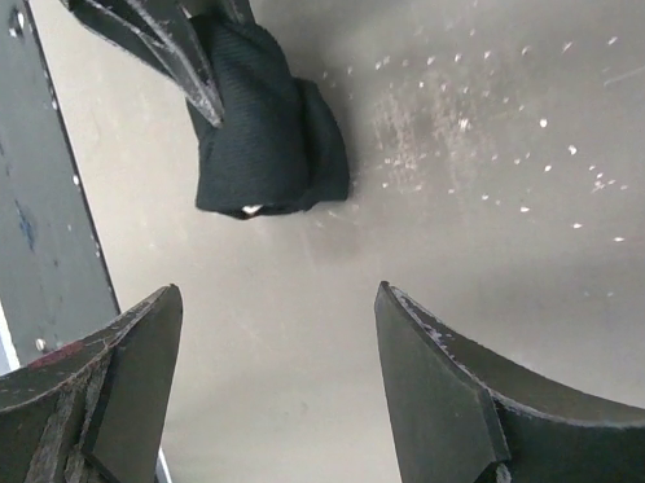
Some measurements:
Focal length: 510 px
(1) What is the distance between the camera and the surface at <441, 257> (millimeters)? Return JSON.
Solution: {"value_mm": 238}
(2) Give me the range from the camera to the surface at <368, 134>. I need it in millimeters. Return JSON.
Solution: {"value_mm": 245}
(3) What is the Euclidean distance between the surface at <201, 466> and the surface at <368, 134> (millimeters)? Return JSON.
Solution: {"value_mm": 229}
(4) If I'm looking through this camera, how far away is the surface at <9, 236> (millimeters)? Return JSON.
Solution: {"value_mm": 359}
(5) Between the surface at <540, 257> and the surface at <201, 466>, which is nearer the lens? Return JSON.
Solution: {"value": "surface at <540, 257>"}
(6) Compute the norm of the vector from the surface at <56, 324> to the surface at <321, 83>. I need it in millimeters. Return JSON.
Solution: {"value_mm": 254}
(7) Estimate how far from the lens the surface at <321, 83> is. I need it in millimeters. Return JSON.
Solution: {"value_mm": 251}
